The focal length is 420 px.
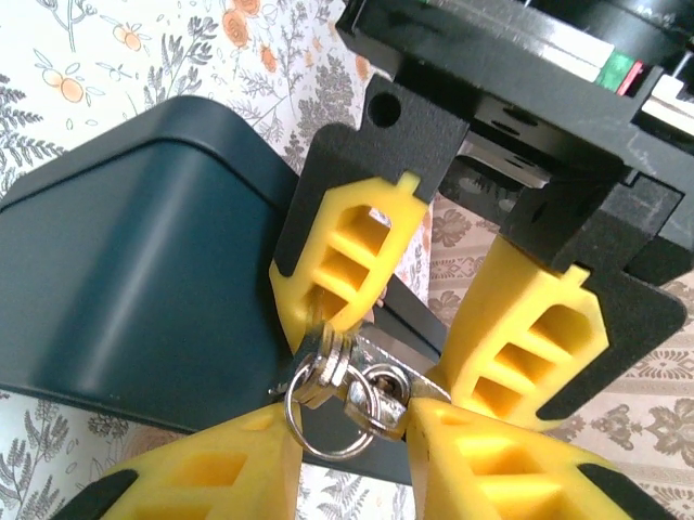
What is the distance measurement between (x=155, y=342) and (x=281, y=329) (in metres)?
0.036

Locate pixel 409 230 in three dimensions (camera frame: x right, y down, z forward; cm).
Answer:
(1.1, -0.6, 8.2)

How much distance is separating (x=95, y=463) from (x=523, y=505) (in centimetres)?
23.6

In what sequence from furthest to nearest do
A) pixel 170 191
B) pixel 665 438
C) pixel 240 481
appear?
pixel 665 438, pixel 170 191, pixel 240 481

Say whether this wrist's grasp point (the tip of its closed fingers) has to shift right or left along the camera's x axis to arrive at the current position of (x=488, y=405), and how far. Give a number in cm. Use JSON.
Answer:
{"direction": "right", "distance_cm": 3.1}

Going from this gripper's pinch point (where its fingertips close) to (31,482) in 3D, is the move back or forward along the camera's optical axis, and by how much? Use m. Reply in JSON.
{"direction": "forward", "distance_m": 0.102}

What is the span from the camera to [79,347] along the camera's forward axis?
0.256 feet

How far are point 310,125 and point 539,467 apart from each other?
400 mm

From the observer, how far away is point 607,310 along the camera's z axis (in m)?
0.075

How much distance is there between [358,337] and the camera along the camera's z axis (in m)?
0.097

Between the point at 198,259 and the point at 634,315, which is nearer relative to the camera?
the point at 634,315

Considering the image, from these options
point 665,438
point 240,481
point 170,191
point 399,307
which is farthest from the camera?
point 665,438

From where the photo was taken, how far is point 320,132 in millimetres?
80

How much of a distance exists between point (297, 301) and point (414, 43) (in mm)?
60

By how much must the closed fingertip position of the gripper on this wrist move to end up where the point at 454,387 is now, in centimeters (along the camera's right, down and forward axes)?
(2.3, -0.7, 0.3)

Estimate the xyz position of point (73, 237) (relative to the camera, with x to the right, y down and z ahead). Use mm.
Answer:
(-65, -5, 99)

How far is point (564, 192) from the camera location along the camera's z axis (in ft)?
0.290

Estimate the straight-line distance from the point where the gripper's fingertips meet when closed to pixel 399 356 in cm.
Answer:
2.3

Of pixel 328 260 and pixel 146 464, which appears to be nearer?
pixel 146 464

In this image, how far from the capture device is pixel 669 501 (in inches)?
16.98

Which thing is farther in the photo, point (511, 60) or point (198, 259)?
point (198, 259)

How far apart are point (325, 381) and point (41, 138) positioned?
8.53 inches

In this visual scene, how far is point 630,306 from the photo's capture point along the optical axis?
0.074 m

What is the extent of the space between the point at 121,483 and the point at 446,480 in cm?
4.7

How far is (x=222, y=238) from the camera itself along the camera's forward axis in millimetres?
100

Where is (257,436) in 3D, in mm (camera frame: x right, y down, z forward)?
(-16, 31, 74)

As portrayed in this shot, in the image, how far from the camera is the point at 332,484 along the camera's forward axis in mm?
389
